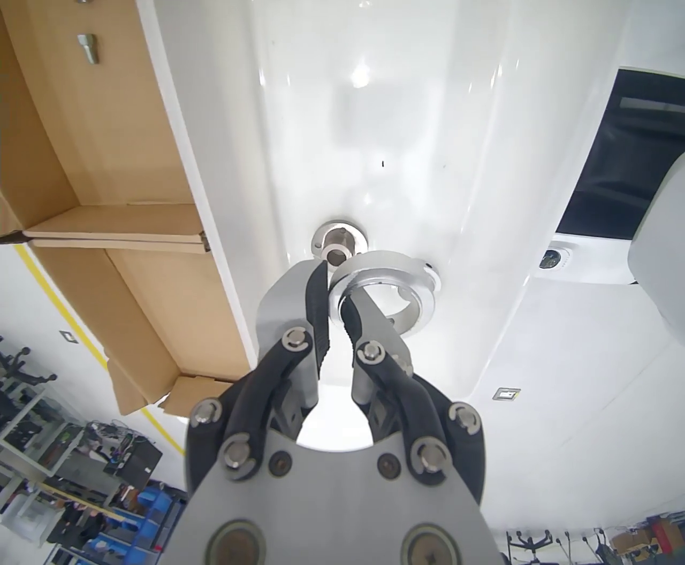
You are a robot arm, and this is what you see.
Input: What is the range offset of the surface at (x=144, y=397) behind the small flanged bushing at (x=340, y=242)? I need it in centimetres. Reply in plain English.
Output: By about 18.4 cm.
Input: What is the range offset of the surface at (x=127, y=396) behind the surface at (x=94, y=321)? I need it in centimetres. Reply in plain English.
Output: By about 12.4 cm.
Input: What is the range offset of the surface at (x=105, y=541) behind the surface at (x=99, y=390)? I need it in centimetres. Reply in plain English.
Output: By about 136.0 cm.
